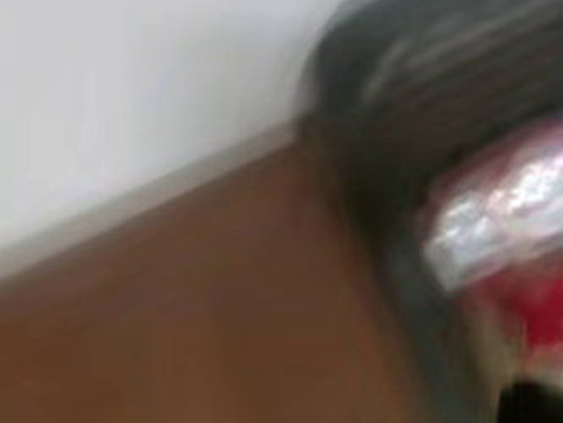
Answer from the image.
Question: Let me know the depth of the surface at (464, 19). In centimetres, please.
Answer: Around 36 centimetres.

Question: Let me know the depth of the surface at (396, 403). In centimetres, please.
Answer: Around 51 centimetres.

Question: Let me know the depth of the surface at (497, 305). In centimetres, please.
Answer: Around 41 centimetres.

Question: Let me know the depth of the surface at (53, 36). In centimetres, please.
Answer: Around 48 centimetres.

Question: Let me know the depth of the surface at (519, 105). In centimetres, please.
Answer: Around 43 centimetres.

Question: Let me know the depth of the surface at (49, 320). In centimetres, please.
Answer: Around 70 centimetres.

